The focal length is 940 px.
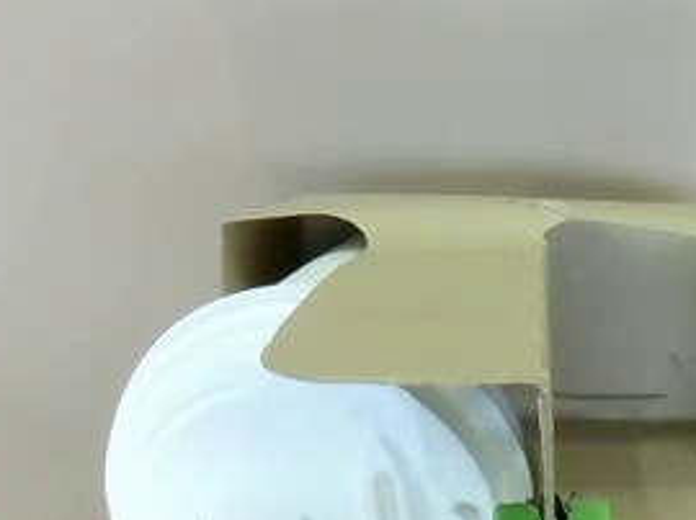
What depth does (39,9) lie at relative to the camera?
43.9 cm

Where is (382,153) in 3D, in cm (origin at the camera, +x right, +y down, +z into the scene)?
(1.5, -4.9, 42.7)

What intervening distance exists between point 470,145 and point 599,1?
89 millimetres

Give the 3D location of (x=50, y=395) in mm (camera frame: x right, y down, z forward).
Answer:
(-155, 67, 464)

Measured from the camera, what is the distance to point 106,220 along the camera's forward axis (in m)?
0.448

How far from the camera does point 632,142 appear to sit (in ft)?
1.351

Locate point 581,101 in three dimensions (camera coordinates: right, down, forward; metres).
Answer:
(0.104, -0.073, 0.413)

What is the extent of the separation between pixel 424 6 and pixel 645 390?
0.664ft

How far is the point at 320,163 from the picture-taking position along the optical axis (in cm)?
43.2

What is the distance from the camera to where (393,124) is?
0.425m

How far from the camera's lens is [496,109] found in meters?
0.418

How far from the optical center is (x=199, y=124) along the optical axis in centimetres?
43.7

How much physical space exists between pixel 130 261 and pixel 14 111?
0.097m

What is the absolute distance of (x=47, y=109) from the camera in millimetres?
445

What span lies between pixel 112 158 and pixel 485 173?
17.9cm

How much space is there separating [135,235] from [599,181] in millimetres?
221

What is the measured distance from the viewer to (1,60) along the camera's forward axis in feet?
1.462
